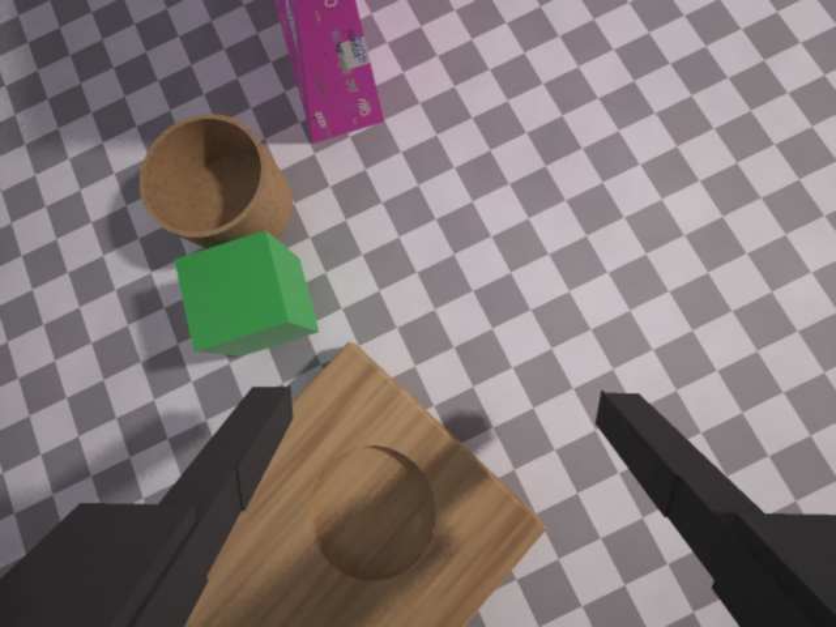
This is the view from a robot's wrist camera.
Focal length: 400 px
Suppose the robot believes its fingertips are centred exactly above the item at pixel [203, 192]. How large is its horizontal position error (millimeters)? approximately 124 millimetres
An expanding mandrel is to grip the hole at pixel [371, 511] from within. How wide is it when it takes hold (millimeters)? approximately 46 millimetres
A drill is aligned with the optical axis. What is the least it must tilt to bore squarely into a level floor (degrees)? approximately 9°
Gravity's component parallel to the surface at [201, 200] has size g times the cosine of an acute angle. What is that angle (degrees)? approximately 90°
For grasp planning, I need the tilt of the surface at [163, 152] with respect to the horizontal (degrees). approximately 89°
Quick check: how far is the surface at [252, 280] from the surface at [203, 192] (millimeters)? approximately 67 millimetres
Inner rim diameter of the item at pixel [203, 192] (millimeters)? approximately 46 millimetres
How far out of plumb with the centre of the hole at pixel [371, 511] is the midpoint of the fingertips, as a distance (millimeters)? approximately 48 millimetres
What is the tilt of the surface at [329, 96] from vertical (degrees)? approximately 0°
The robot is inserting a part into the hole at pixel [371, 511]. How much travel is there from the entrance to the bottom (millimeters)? approximately 5 millimetres
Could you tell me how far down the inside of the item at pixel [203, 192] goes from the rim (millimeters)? approximately 24 millimetres
